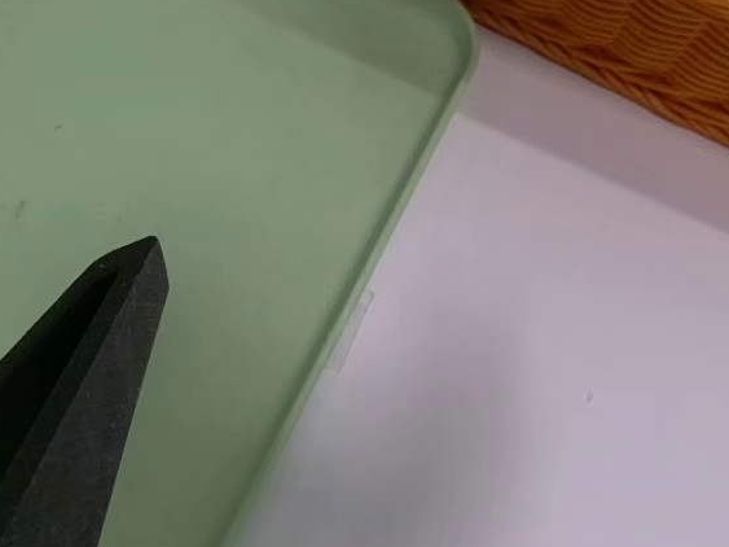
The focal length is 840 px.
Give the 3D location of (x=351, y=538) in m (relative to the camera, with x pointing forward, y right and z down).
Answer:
(0.237, -0.003, 0.075)

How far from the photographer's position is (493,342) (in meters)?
0.273

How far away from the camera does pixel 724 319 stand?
11.45 inches

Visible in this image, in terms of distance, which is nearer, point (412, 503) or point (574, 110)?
point (412, 503)

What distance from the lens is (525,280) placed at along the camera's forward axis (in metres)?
0.287

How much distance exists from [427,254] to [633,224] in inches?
3.17

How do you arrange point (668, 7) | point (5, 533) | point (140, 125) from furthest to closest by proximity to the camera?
point (140, 125) > point (668, 7) > point (5, 533)

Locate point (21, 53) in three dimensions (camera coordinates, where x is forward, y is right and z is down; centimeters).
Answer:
(29.9, -11.8, -7.6)

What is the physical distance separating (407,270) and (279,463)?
3.07 inches

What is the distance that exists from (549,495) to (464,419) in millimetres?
35

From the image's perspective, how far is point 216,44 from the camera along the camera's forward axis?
1.031 feet

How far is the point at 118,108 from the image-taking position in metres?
0.295

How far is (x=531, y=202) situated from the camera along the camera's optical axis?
30.3 cm

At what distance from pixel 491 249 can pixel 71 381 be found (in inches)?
8.49

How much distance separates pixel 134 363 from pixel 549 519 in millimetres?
173

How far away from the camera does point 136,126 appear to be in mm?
292

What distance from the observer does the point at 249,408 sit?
0.250m

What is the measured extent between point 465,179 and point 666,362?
0.095 metres

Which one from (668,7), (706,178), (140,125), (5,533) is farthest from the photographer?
(706,178)

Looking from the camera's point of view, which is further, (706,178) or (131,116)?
(706,178)

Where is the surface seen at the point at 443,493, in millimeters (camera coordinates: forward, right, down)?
(247, 24, 65)

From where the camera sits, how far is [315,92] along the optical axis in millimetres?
311

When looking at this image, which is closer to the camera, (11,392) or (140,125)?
(11,392)
